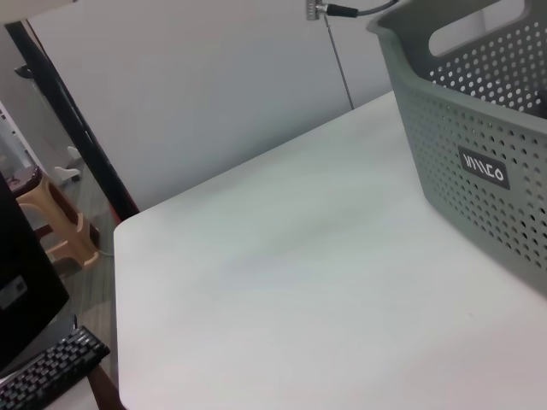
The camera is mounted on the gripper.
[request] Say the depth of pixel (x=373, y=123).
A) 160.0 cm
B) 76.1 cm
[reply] B
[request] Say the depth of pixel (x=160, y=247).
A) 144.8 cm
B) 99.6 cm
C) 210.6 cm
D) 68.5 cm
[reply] D
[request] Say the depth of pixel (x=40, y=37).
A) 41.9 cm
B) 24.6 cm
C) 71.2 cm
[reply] C
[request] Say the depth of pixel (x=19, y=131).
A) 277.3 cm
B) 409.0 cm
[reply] A
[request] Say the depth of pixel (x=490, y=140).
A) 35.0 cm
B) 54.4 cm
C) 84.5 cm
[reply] A
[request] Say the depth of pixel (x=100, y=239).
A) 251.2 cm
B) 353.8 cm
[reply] A
